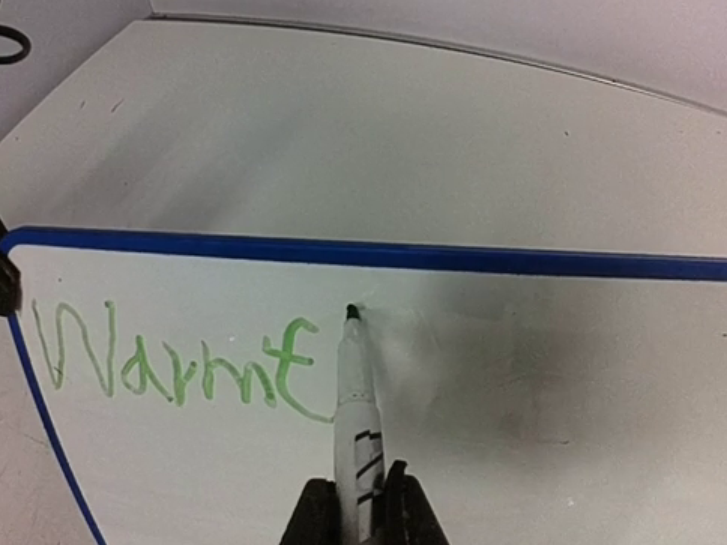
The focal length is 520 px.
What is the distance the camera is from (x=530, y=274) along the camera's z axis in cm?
12.5

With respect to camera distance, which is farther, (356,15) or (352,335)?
(356,15)

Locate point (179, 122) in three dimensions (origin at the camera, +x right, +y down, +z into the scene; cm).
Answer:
(-19.6, -15.8, 51.1)

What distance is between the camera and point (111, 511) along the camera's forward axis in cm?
20.7

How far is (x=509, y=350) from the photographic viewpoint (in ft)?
0.442

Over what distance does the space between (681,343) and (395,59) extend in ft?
1.582

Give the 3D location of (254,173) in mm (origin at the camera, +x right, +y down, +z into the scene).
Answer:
(-97, -88, 449)

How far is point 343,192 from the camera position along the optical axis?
423 mm

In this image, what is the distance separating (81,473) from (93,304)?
0.100 m

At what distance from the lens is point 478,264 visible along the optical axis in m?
0.127

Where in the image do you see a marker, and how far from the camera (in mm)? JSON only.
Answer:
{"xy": [356, 404], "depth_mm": 110}

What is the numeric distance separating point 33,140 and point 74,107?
0.068 m

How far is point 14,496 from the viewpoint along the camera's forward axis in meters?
0.290

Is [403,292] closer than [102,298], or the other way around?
[403,292]

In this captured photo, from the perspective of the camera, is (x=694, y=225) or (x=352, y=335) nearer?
(x=352, y=335)

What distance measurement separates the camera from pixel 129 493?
197 millimetres

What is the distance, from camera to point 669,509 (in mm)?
150

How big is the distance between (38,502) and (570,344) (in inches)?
13.81
